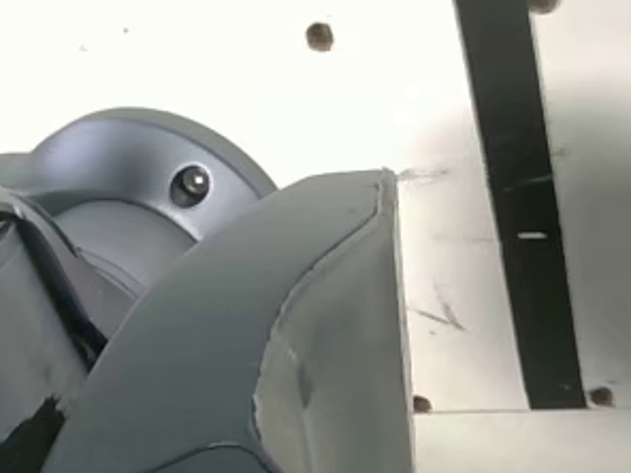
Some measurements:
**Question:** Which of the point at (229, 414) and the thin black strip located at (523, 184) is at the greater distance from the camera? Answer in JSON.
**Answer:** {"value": "thin black strip located at (523, 184)"}

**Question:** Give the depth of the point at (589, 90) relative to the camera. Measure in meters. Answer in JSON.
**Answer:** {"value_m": 0.227}

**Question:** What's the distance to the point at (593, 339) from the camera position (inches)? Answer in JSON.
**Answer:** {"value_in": 10.4}

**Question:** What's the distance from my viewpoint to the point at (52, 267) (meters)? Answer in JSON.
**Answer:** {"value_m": 0.200}

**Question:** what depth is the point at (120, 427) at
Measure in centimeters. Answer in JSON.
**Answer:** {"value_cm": 7.9}

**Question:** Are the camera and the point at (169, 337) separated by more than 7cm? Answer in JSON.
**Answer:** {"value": true}

